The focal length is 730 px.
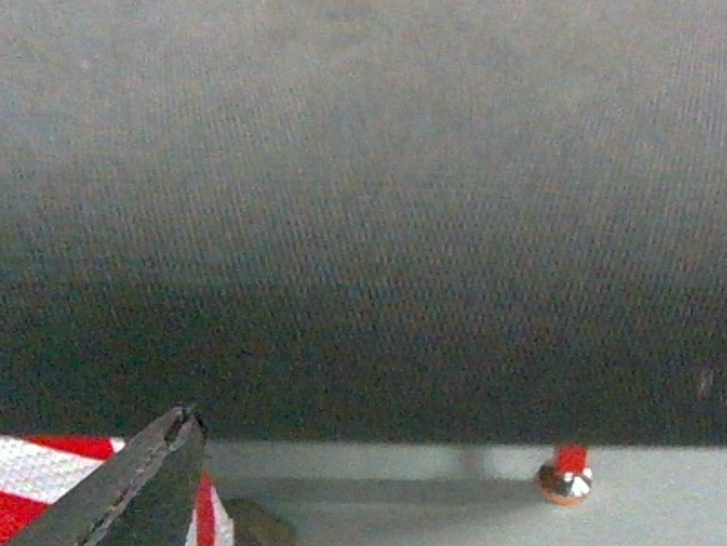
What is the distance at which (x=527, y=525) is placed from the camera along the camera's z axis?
104.5 cm

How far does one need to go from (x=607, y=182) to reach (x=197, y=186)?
9.3 cm

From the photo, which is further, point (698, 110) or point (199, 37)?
point (199, 37)

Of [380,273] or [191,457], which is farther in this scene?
[380,273]

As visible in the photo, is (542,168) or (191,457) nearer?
(191,457)

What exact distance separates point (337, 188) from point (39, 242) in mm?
65

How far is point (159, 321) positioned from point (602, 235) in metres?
0.10

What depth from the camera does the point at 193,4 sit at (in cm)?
28.2

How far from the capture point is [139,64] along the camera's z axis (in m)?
0.22

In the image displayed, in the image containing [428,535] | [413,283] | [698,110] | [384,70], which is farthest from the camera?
[428,535]

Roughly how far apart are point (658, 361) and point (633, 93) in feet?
0.27

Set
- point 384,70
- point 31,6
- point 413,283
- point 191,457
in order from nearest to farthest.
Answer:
point 191,457 → point 413,283 → point 384,70 → point 31,6

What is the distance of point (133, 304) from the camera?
160 millimetres

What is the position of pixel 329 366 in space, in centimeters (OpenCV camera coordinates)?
(-0.7, 2.0, 16.1)

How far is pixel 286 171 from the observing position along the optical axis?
0.555 ft

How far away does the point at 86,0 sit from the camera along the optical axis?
0.30m

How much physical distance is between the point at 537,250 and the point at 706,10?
17.7 centimetres

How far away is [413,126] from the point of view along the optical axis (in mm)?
184

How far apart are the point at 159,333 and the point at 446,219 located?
0.218 ft

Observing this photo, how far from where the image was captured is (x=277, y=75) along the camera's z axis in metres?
0.21

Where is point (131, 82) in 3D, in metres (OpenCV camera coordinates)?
(-0.064, -0.053, 0.209)

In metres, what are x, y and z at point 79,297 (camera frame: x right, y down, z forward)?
(-0.060, 0.005, 0.162)

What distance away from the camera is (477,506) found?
107.7cm
